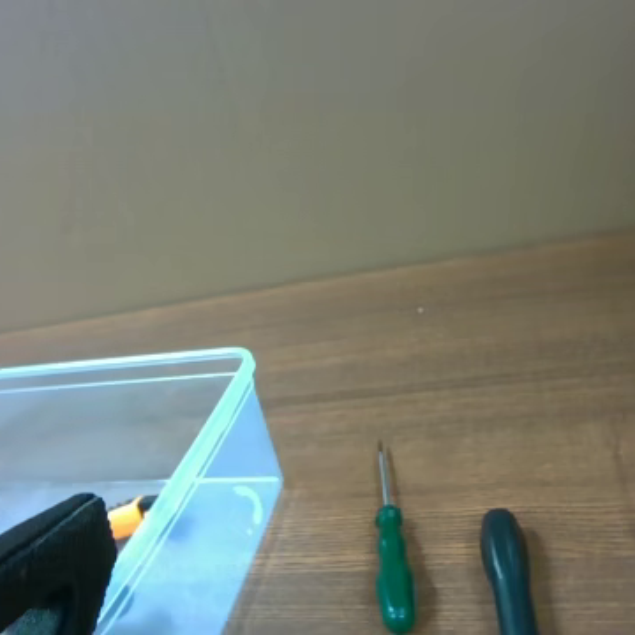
> Is the direct distance between the green screwdriver at <394, 574> and the gripper's fingertips over 10 centimetres?
Yes
> is the black-handled screwdriver at <500, 537> on the right or left of the robot hand in this shot?
Right
> gripper goes 33 centimetres forward, fingertips past the black-handled screwdriver at <500, 537>?
Yes
